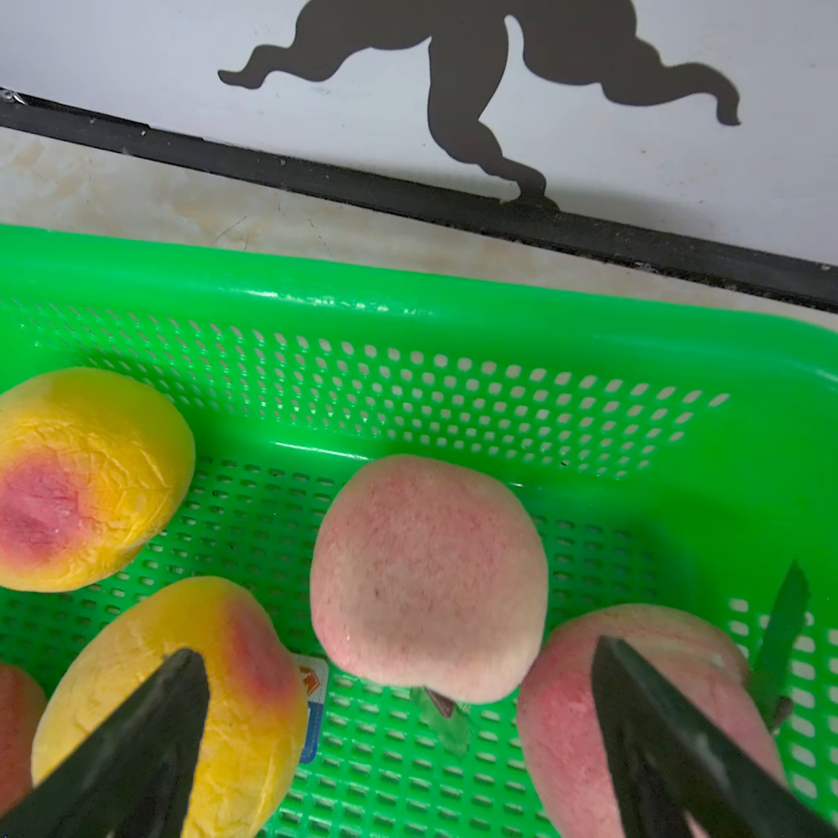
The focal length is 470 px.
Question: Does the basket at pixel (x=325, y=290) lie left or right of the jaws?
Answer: left

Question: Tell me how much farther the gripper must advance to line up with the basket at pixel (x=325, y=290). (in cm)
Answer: 6.9

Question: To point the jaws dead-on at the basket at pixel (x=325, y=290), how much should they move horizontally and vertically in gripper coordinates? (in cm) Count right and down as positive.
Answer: [-2.2, -5.6]

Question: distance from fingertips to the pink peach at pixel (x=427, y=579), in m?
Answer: 0.042

